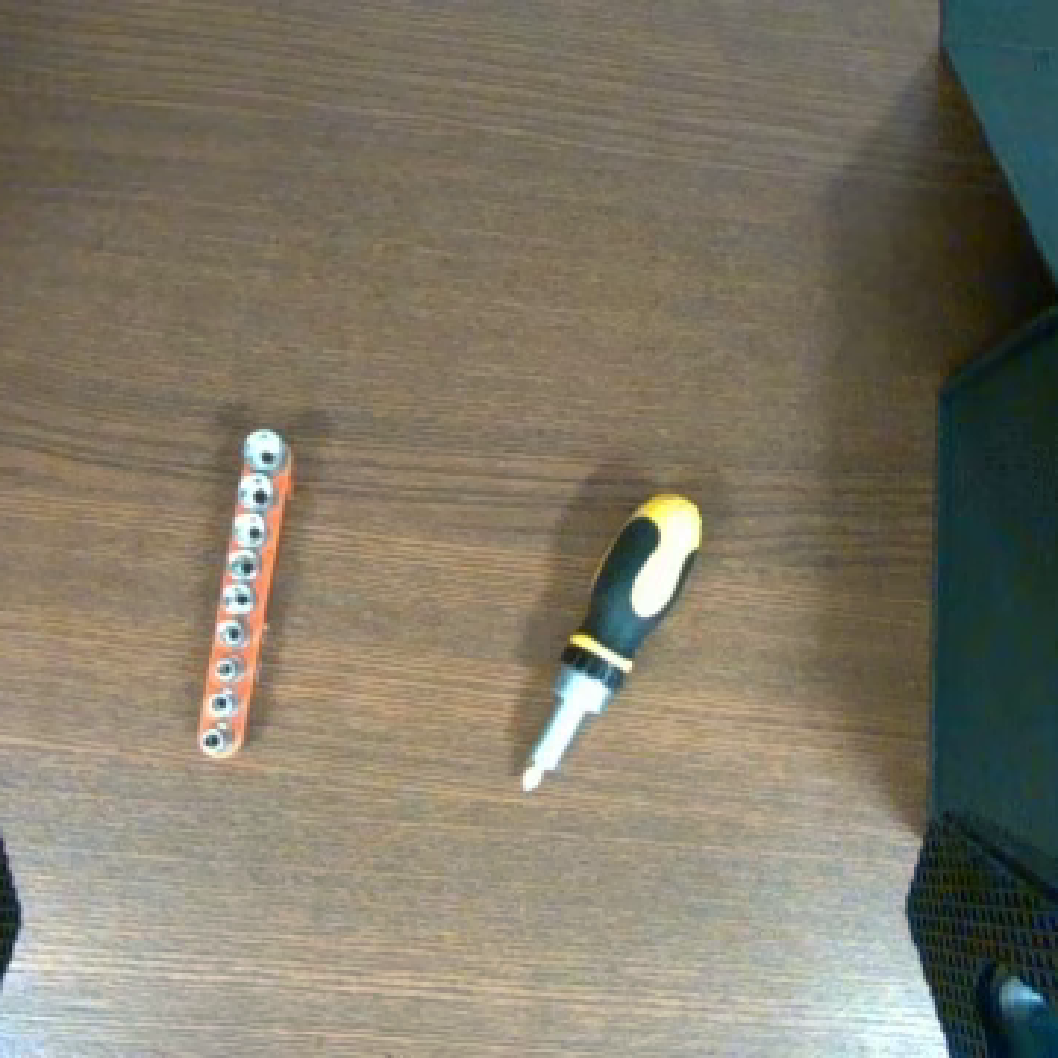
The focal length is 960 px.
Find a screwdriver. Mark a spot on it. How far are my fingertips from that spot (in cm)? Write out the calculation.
Where the fingertips would meet: at (460, 868), depth ~ 9.5 cm
Screwdriver: at (648, 562), depth ~ 34.2 cm
Ahead = object depth - fingertip depth = 34.2 - 9.5 = 24.7 cm
Right of the fingertips ~ 6.4 cm
Down from the fingertips ~ -2.2 cm
Straight-line distance = sqrt(ahead**2 + right**2 + down**2) = sqrt(24.7**2 + 6.4**2 + (-2.2)**2) = 25.6 cm
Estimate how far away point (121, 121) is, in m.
0.404
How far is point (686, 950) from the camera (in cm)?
34.4
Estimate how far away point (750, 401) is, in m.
0.388
